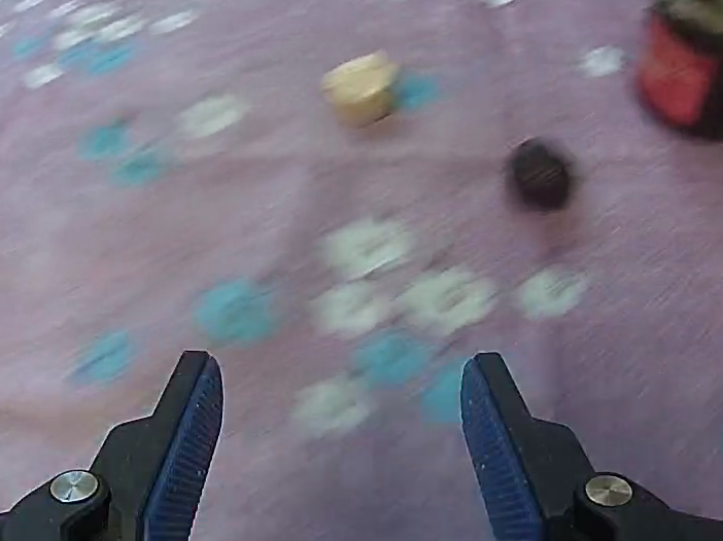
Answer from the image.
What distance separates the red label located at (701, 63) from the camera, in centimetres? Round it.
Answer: Depth: 21 centimetres.
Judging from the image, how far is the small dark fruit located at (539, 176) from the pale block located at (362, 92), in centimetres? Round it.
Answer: Around 8 centimetres.
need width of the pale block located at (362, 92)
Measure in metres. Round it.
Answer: Just about 0.03 metres.
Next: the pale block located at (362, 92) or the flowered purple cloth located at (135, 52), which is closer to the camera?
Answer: It's the pale block.
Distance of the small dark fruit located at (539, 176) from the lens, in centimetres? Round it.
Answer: Approximately 21 centimetres.
